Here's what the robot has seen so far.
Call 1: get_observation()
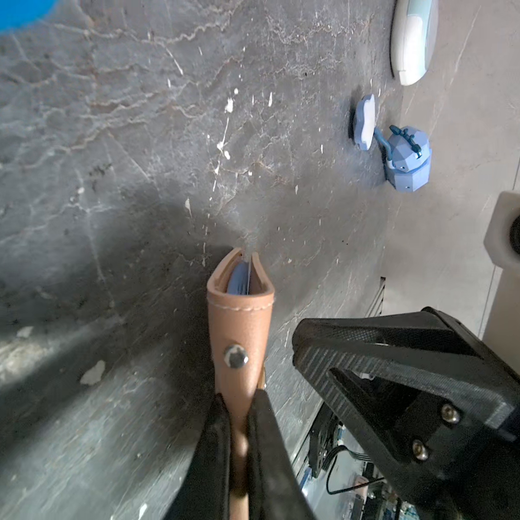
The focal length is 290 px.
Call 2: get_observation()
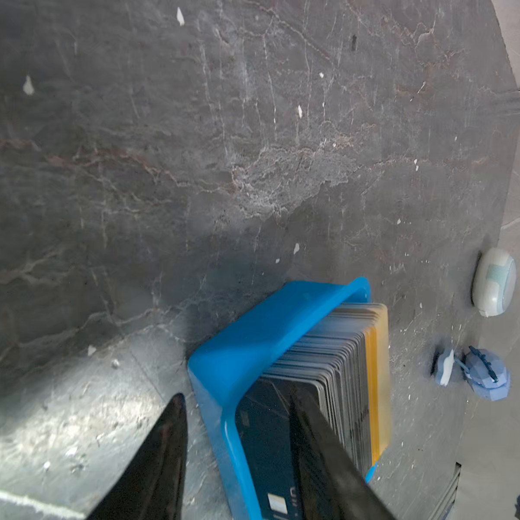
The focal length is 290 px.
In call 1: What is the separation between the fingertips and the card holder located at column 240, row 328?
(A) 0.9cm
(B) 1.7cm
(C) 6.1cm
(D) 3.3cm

D

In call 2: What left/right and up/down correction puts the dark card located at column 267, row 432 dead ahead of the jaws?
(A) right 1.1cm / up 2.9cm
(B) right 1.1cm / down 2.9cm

B

